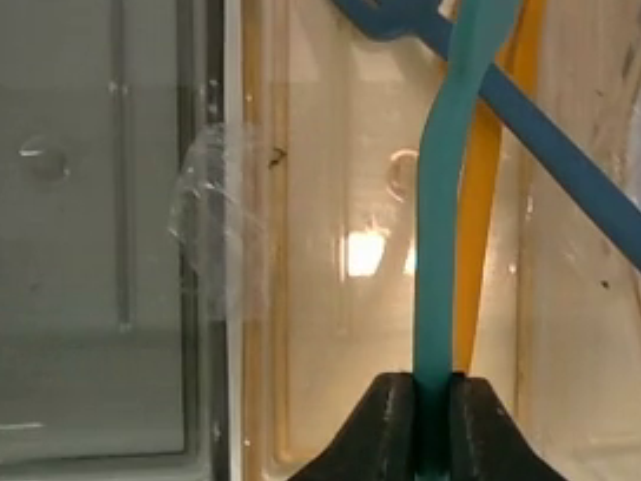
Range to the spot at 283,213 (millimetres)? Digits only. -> 224
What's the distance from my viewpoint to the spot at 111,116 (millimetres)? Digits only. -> 219
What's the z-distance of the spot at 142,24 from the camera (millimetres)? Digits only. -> 218
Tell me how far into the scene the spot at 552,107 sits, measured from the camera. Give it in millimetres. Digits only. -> 220
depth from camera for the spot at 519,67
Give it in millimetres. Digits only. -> 222
